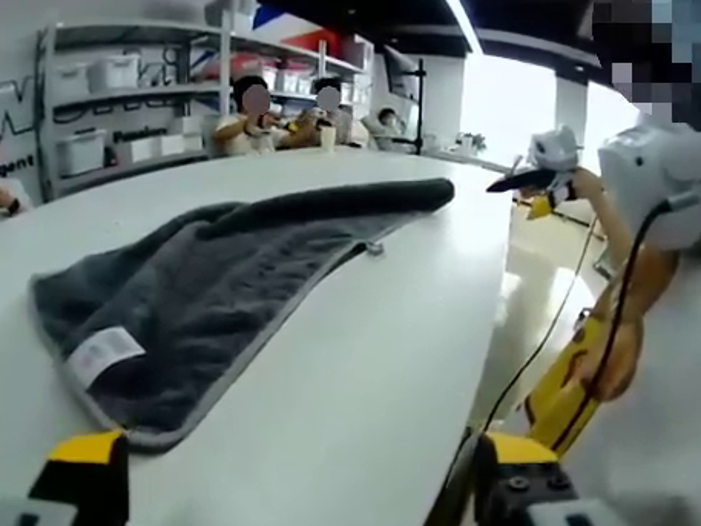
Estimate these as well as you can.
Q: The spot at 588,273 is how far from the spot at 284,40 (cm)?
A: 468.4 cm
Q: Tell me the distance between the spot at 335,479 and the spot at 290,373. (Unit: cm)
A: 8.6 cm
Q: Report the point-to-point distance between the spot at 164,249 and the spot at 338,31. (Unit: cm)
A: 562.8 cm
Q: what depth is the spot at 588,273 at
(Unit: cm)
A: 274.5 cm
